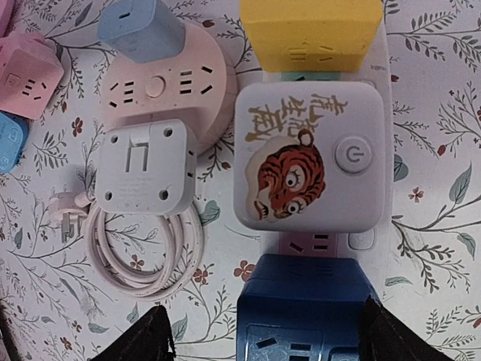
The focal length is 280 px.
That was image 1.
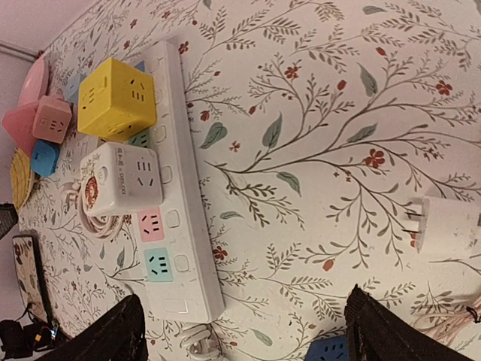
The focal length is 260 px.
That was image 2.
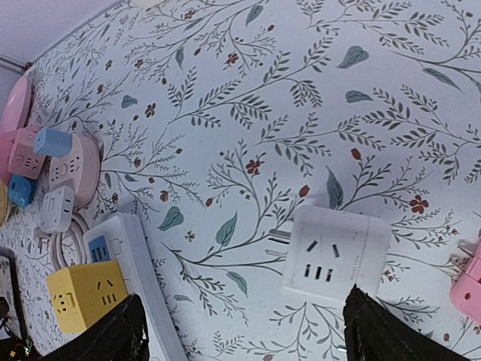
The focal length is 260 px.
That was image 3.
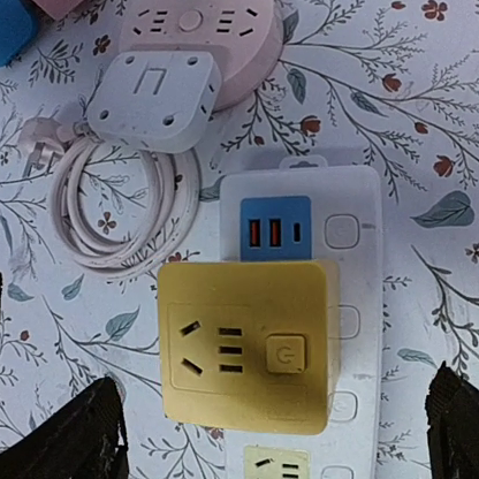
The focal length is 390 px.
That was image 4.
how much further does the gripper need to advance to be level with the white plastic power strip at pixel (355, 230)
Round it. 9 cm.
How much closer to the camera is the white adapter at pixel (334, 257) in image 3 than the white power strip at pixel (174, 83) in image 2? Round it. 12 cm.
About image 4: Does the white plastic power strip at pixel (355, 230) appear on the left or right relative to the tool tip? Right.
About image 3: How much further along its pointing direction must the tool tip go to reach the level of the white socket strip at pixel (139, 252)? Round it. 12 cm.
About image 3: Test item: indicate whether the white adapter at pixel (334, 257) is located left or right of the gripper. Right.
